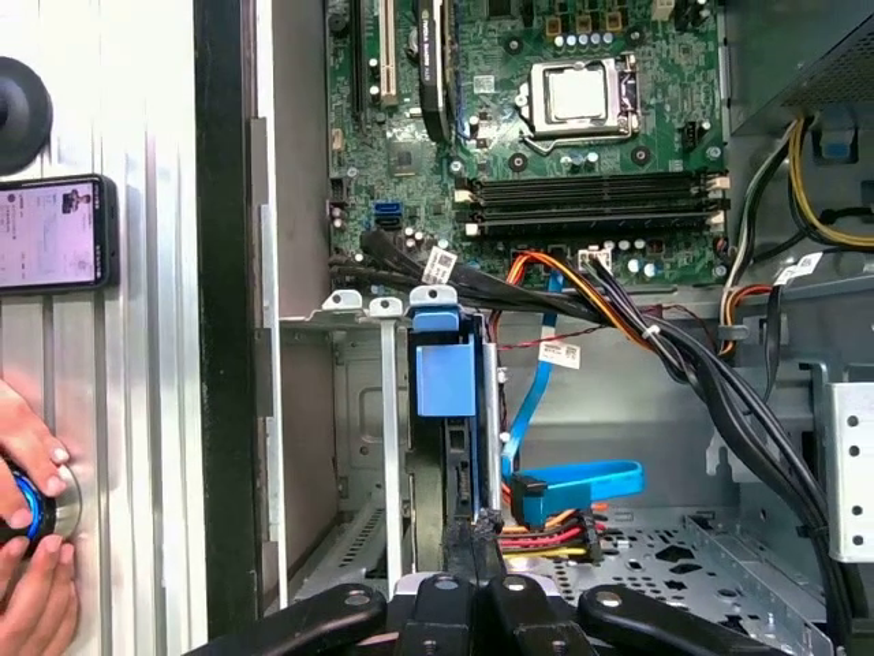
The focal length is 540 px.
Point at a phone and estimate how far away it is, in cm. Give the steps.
Position in the image: (59, 222)
Edge pixels: (57, 177), (59, 291)
Size in pixels = √((59 − 57)² + (291 − 177)²) = 114 px
Real size ≈ 7.8 cm
Distance from the camera = focal length × real size ÷ size in pixels = 540 × 7.8 ÷ 114 = 36.9 cm
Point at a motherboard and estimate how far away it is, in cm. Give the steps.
Position in the image: (501, 129)
Edge pixels: (329, 142), (723, 142)
Size in pixels = 723 − 329 = 394 px
Real size ≈ 24.2 cm
Distance from the camera = focal length × real size ÷ size in pixels = 540 × 24.2 ÷ 394 = 33.2 cm
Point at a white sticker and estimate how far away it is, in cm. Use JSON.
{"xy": [563, 354], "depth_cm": 29.4}
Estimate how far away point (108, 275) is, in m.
0.363
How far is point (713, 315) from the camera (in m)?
0.330
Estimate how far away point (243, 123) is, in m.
0.188
